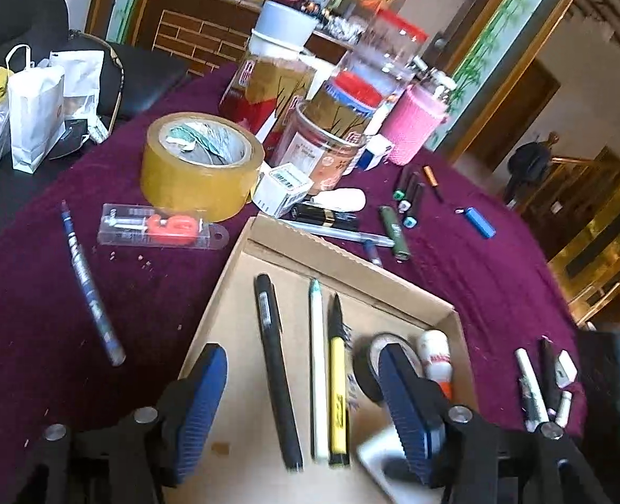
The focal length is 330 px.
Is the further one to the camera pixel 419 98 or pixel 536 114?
pixel 536 114

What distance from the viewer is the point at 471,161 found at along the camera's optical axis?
4334 millimetres

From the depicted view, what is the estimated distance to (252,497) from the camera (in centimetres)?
13.8

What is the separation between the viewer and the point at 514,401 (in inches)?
11.54

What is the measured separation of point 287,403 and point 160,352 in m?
0.084

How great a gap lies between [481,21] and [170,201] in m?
1.316

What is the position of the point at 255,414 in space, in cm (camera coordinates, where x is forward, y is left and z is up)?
(17.4, 3.2, -9.6)

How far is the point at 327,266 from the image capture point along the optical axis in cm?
26.1

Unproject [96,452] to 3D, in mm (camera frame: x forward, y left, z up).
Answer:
(57, 53, -50)

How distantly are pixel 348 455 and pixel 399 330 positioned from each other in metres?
0.130

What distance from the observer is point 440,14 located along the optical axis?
1.002 metres

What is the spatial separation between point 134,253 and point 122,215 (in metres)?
0.032

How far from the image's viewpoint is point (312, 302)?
0.252 metres

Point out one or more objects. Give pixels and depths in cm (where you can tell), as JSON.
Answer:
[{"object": "charger", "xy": [390, 470], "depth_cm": 15.1}, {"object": "purple tablecloth", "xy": [13, 310]}, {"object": "black capped pen", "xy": [276, 369], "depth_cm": 19.7}, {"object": "brown packing-tape roll", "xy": [199, 164]}]

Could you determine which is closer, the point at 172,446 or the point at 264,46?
the point at 172,446

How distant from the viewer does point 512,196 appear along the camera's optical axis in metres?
3.020

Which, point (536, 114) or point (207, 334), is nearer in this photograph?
point (207, 334)

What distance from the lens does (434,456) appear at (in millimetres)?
66
